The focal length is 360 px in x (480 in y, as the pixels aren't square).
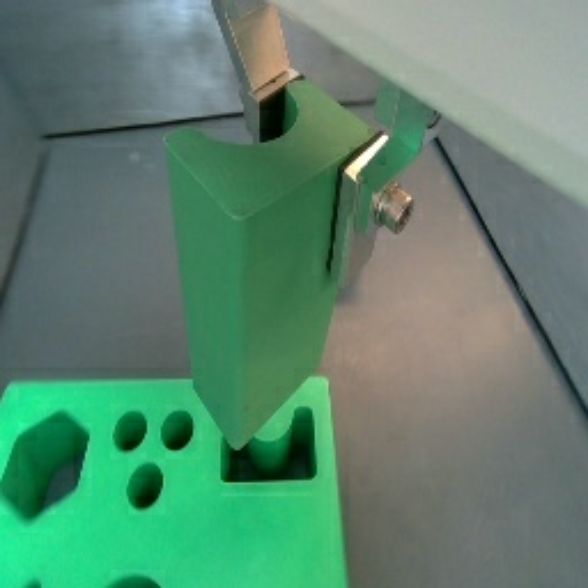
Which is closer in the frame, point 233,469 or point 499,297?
point 233,469

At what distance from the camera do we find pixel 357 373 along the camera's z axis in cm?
32.2

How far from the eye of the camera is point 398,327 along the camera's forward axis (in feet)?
1.140

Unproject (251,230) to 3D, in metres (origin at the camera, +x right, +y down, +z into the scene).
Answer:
(-0.009, -0.013, 0.096)

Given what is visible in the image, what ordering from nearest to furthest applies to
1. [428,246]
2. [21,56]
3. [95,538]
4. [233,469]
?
[95,538] → [233,469] → [428,246] → [21,56]

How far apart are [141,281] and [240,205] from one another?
0.304m

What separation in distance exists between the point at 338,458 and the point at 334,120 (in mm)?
217

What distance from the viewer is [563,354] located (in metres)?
0.327

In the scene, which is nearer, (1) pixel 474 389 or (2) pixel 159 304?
(1) pixel 474 389

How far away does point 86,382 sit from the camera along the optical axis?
25.4 cm

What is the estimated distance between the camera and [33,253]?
38.2 cm

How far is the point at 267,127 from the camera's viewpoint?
134mm

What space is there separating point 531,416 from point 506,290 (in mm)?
109

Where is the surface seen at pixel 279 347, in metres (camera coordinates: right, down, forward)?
(-0.003, 0.015, 0.138)

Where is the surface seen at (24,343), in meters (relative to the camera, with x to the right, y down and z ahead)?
(-0.242, 0.032, 0.328)

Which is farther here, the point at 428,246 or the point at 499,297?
the point at 428,246

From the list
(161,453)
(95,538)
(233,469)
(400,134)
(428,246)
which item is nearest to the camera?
(400,134)

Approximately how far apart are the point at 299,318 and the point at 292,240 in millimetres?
34

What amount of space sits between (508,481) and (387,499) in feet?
0.323

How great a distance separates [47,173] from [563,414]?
1.939 ft

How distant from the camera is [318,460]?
0.766 ft

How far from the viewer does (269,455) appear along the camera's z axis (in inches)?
9.88

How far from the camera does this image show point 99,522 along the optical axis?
210 millimetres
